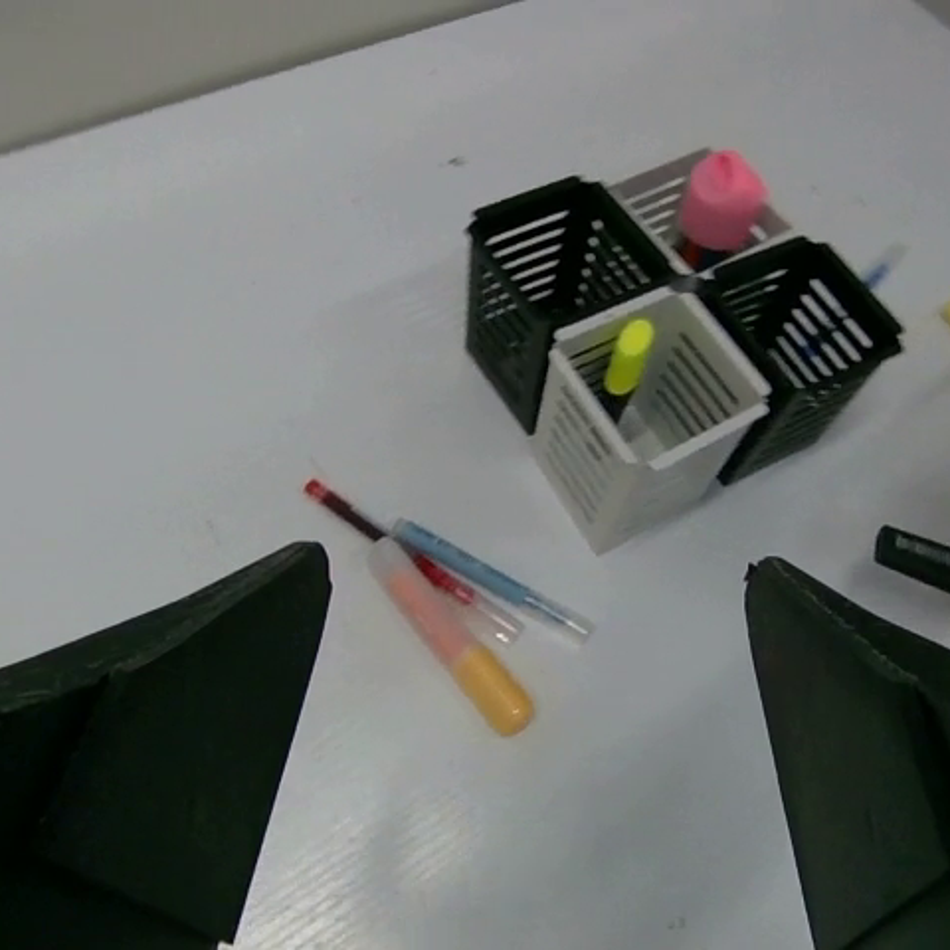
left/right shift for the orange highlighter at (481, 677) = left: 4cm
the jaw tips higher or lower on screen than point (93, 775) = higher
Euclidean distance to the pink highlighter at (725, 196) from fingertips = 31cm
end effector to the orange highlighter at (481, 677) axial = 9cm
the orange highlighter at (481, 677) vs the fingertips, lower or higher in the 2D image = lower
